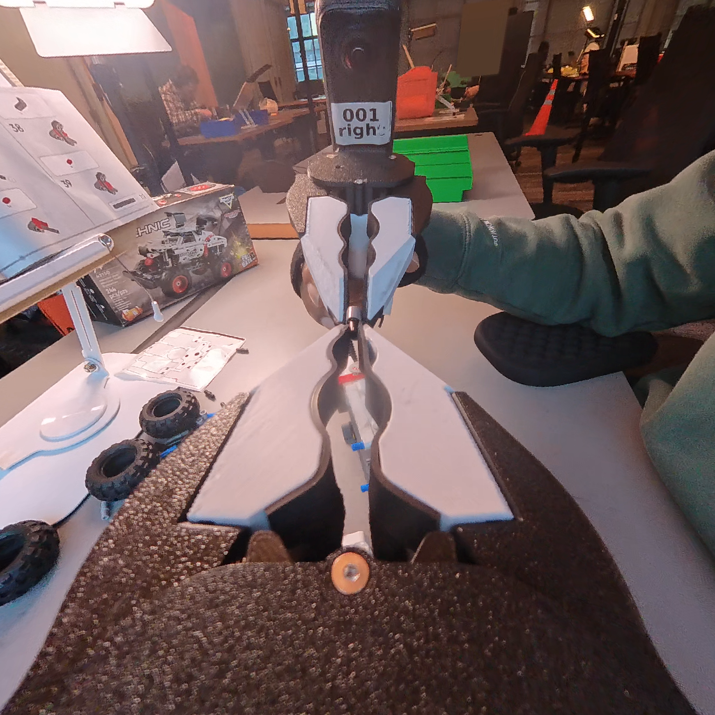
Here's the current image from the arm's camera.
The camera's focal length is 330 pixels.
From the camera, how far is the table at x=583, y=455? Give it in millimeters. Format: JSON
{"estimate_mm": 279}
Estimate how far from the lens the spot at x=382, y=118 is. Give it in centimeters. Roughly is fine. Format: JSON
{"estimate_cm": 22}
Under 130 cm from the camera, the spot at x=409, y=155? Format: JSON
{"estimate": true}
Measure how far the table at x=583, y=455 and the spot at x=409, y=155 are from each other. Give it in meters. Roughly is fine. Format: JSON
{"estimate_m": 0.66}
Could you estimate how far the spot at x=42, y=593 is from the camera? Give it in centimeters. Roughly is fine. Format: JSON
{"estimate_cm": 24}
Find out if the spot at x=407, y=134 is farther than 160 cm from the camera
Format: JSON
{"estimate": true}
